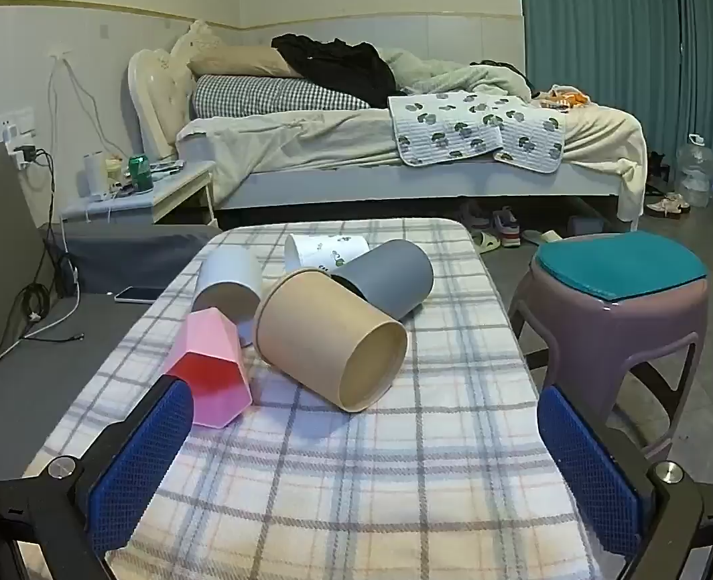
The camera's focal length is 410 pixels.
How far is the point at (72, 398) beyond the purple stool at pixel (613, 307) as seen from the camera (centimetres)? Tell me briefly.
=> That's about 12 centimeters.
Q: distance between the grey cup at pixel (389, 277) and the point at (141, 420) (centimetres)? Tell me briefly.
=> Close to 29 centimeters.
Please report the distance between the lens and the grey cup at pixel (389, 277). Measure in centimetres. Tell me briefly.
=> Roughly 36 centimeters from the viewpoint.
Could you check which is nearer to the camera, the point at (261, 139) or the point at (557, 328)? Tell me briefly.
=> Should be the point at (557, 328).
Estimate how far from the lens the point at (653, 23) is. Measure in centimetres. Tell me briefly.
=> It's roughly 223 centimeters from the lens.
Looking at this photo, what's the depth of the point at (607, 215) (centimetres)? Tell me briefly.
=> 170 centimeters.
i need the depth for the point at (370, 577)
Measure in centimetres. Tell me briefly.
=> Estimated at 18 centimeters.
